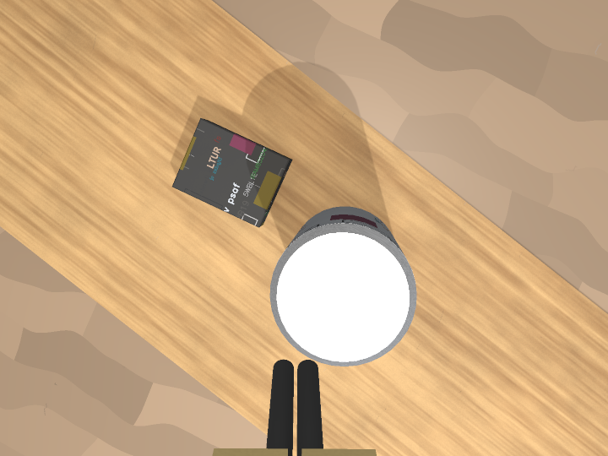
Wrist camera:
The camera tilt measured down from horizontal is 81°.
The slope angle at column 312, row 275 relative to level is 0°.
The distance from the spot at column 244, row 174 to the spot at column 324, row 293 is 12.1 centimetres.
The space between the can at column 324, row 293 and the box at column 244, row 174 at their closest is 2.5 centimetres.
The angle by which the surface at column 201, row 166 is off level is 0°.
